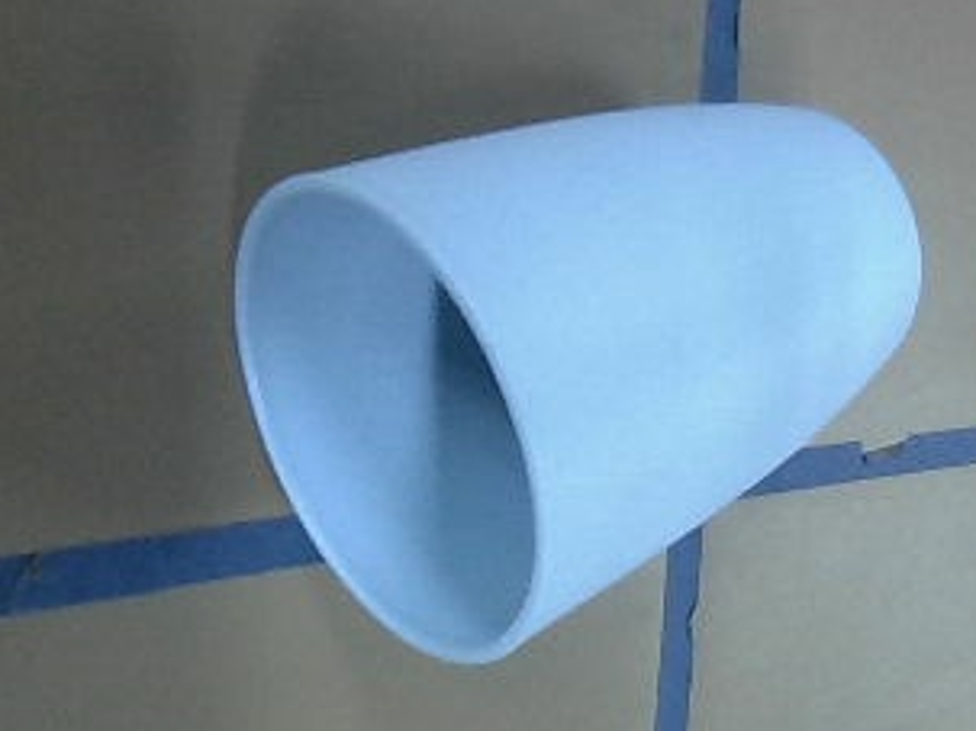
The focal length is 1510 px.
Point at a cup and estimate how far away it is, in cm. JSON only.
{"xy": [533, 346], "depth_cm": 20.4}
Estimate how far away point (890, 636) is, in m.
0.387
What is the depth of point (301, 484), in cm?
25.1
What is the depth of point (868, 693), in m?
0.387
